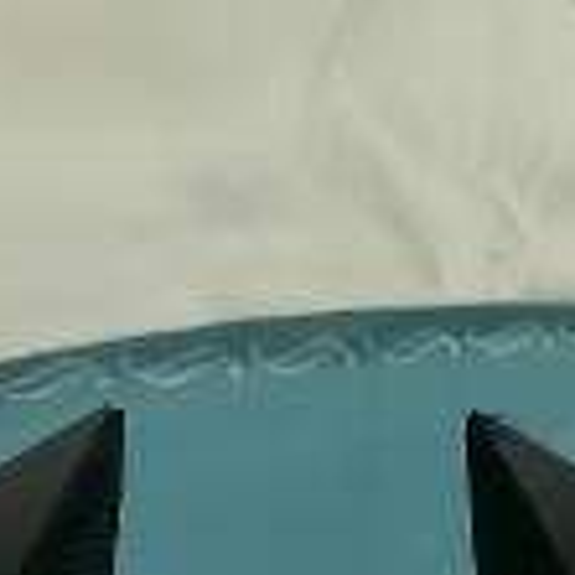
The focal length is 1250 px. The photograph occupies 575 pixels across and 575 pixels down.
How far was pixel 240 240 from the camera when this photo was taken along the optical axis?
0.32 metres

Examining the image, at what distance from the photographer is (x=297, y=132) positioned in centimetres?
31.9

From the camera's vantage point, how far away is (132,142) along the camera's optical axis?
0.29 meters

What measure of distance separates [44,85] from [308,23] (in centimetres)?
7.1

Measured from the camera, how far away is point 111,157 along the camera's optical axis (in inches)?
11.55

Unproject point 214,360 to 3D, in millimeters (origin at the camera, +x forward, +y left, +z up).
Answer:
(317, 18, -18)

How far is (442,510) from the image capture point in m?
0.36

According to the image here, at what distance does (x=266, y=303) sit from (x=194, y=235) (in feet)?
0.09

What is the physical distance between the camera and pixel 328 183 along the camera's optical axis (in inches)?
12.84

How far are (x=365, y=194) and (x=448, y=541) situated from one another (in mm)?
110

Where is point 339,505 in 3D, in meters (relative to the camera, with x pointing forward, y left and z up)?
(0.346, -0.014, -0.060)

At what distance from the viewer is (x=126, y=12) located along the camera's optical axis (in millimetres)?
290

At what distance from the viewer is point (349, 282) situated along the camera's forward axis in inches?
13.17

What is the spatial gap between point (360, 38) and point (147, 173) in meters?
0.07

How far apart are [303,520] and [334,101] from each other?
114 millimetres

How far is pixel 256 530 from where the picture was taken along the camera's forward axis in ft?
1.09

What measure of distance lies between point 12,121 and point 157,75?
37mm

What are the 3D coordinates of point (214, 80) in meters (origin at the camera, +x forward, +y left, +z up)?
(0.304, 0.018, 0.051)
